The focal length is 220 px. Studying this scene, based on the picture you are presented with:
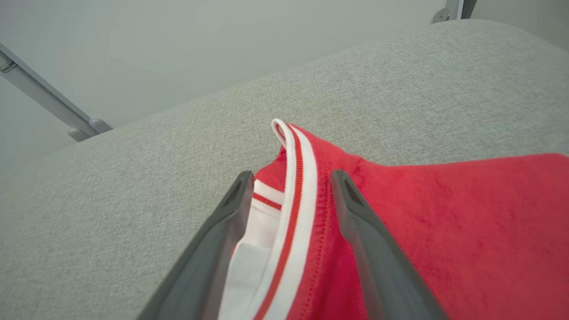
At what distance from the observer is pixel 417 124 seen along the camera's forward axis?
16.1 centimetres

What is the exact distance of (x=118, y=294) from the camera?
129 mm

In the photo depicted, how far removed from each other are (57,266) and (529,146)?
335 millimetres

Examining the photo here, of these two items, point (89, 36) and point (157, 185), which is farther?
point (89, 36)

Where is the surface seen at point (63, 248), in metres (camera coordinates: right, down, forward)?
(-0.167, 0.067, 0.159)

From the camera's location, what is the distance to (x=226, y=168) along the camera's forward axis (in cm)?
17.2

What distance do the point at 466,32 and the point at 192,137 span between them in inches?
12.22

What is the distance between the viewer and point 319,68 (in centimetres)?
23.7

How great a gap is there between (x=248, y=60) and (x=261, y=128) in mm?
376

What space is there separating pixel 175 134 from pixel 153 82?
15.78 inches

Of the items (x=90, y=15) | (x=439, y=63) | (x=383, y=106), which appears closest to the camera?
(x=383, y=106)

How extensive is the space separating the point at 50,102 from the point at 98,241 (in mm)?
603

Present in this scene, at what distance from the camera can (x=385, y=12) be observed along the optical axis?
0.444 meters

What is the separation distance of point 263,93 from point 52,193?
0.758 feet

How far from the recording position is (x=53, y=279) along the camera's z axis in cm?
14.5

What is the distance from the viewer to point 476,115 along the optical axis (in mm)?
157

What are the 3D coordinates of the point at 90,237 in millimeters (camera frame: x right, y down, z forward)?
(-145, 58, 160)

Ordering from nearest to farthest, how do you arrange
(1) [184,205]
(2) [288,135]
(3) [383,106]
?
(2) [288,135] < (1) [184,205] < (3) [383,106]

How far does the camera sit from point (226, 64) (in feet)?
1.665

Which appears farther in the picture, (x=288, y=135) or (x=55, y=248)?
(x=55, y=248)

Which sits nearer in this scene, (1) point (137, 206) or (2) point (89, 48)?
(1) point (137, 206)

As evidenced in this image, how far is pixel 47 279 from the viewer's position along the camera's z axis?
0.479 ft

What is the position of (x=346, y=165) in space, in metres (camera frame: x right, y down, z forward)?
(0.040, 0.004, 0.140)
